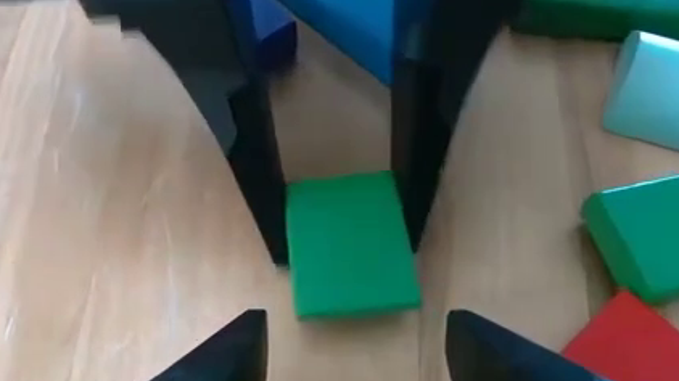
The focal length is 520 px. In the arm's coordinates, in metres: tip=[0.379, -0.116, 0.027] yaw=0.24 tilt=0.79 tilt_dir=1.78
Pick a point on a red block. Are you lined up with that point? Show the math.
Red block: pixel (631, 348)
Going straight down, the gripper lands at: (339, 372)
Error right in the image ~ 0.066 m
Error up in the image ~ 0.001 m
Image right, in the arm's axes = (cos(yaw), sin(yaw)) = (cos(0.24), sin(0.24)) = (0.971, 0.238)
Image up, in the arm's axes = (-sin(yaw), cos(yaw)) = (-0.238, 0.971)
Move = error right * image right + error up * image up = 0.066 * (0.971, 0.238) + 0.001 * (-0.238, 0.971) = (0.064, 0.017) m
Goal = tip + move = (0.379, -0.116) + (0.064, 0.017) = (0.443, -0.099) m
Distance to move = sqrt(0.064**2 + 0.017**2) = 0.066 m
Lined up (within 0.02 m)? 0.066 >= 0.02, so no
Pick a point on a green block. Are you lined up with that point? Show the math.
Green block: pixel (353, 259)
Going straight down, the gripper lands at: (339, 372)
Error right in the image ~ 0.002 m
Error up in the image ~ 0.023 m
Image right, in the arm's axes = (cos(yaw), sin(yaw)) = (cos(0.24), sin(0.24)) = (0.971, 0.238)
Image up, in the arm's axes = (-sin(yaw), cos(yaw)) = (-0.238, 0.971)
Move = error right * image right + error up * image up = 0.002 * (0.971, 0.238) + 0.023 * (-0.238, 0.971) = (-0.004, 0.023) m
Goal = tip + move = (0.379, -0.116) + (-0.004, 0.023) = (0.375, -0.093) m
Distance to move = sqrt((-0.004)**2 + 0.023**2) = 0.023 m
Lined up (within 0.02 m)? 0.023 >= 0.02, so no
